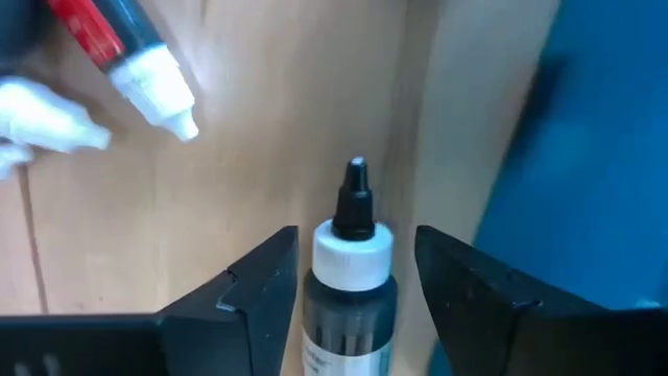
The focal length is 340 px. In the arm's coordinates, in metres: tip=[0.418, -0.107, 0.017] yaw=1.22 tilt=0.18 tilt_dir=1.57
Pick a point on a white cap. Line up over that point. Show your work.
White cap: pixel (351, 262)
Going straight down, the gripper lands at: (366, 244)
Error right in the picture ~ -0.008 m
Error up in the picture ~ 0.001 m
Picture right, in the arm's axes = (cos(yaw), sin(yaw)) = (cos(1.22), sin(1.22)) = (0.344, 0.939)
Picture up, in the arm's axes = (-sin(yaw), cos(yaw)) = (-0.939, 0.344)
Move = error right * picture right + error up * picture up = -0.008 * (0.344, 0.939) + 0.001 * (-0.939, 0.344) = (-0.004, -0.007) m
Goal = tip + move = (0.418, -0.107) + (-0.004, -0.007) = (0.414, -0.114) m
Length of the move = sqrt((-0.004)**2 + (-0.007)**2) = 0.008 m
Lined up before the move (within 0.02 m)? 0.008 < 0.02, so yes
